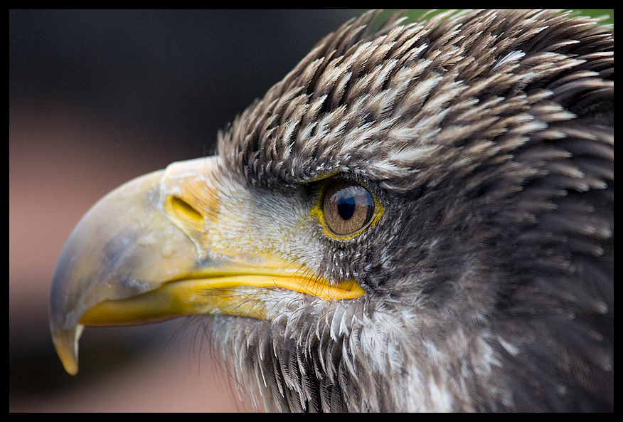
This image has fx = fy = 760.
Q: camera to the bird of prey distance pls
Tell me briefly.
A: Estimated at 19.5 centimetres.
